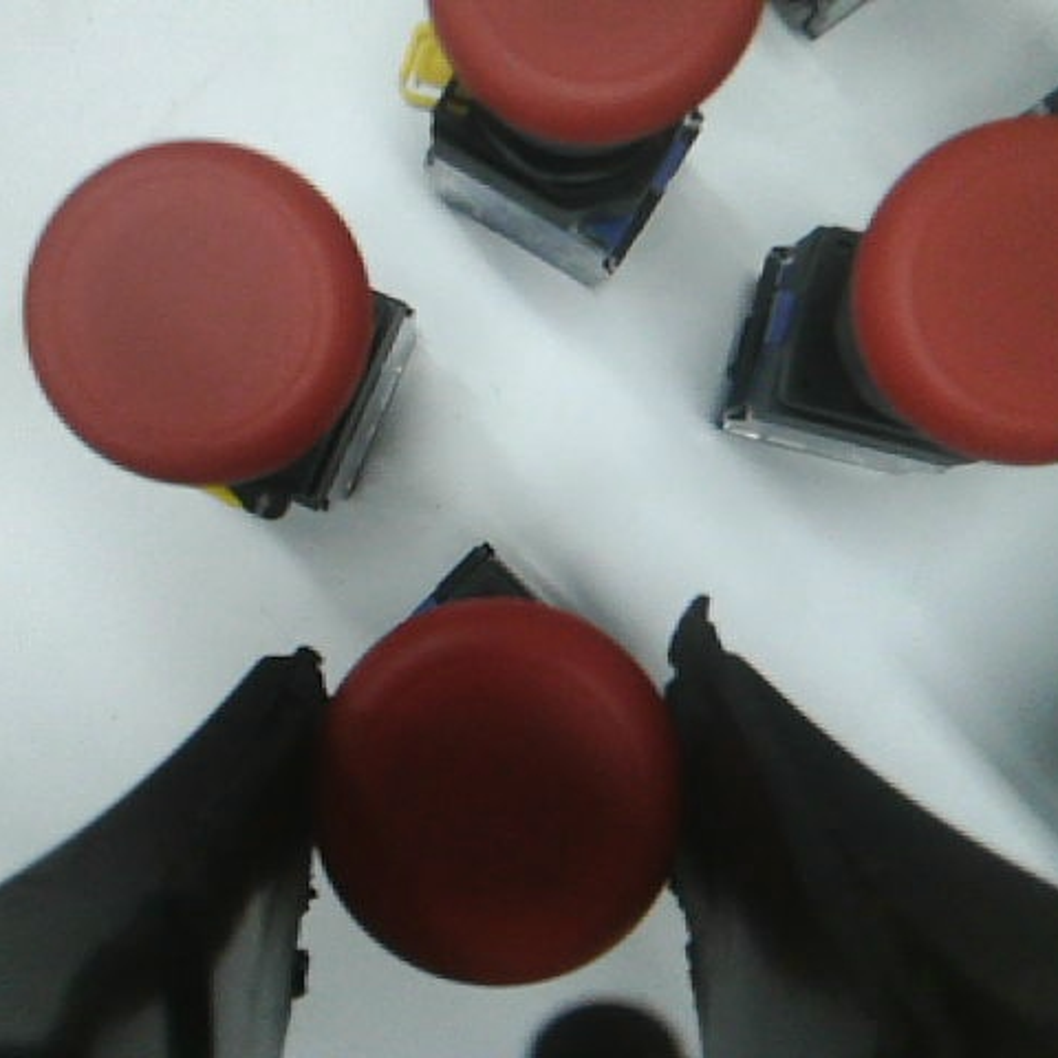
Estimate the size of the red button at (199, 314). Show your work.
True size ≈ 3.8 cm
Endpoints: (76, 190), (320, 435)
Size in pixels = √((320 - 76)² + (435 - 190)²) = 346 px
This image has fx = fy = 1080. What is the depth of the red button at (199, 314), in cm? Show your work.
Distance = focal length × true size / size in pixels = 1080 × 3.8 / 346 = 11.9 cm
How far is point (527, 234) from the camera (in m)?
0.184
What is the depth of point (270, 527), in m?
0.194
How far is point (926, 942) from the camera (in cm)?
6.4
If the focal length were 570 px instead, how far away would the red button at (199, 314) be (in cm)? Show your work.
Distance = focal length × true size / size in pixels = 570 × 3.8 / 346 = 6.3 cm
